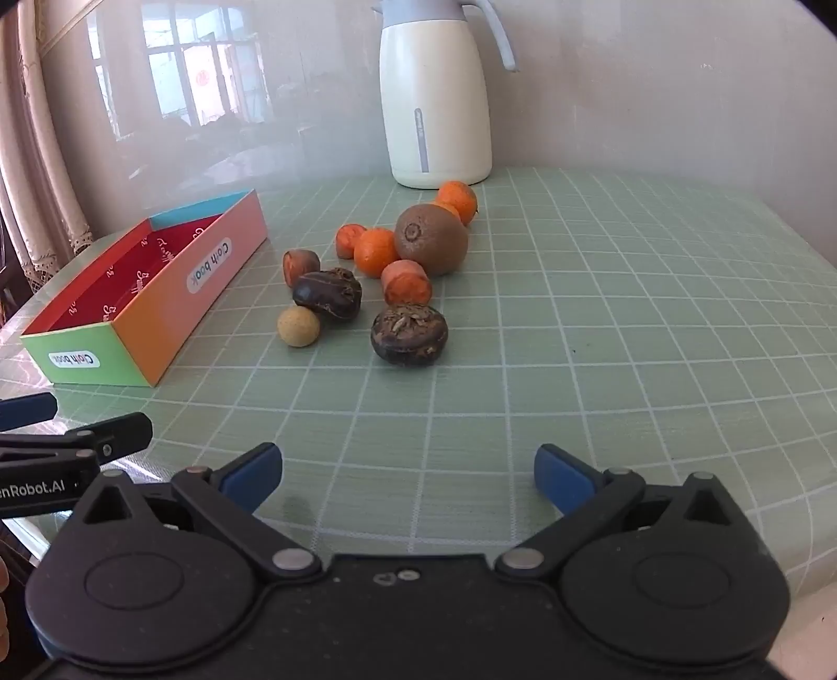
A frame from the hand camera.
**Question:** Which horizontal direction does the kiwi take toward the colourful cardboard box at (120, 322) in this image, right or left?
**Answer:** left

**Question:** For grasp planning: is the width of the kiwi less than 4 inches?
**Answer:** yep

